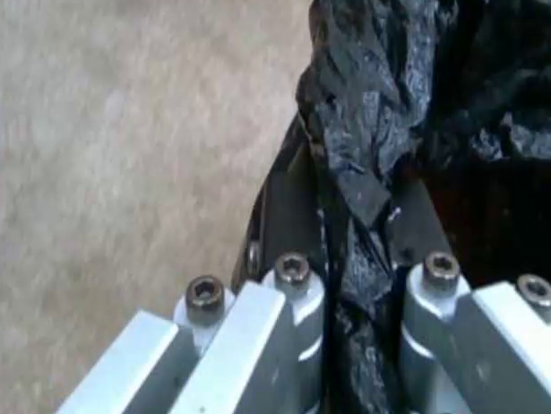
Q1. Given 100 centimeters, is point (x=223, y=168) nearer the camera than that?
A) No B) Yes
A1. B

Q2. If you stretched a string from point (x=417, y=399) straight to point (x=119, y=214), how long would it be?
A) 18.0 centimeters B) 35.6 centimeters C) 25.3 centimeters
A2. B

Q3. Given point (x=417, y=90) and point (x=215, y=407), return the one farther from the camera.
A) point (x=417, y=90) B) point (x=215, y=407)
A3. A

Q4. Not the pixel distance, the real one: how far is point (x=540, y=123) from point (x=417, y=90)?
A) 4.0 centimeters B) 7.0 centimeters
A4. B

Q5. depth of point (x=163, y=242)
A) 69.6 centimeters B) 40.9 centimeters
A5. B

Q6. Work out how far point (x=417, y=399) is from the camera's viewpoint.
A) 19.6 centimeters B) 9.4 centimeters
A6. B

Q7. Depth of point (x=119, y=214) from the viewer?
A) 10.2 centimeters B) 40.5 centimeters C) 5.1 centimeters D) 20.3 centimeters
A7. B

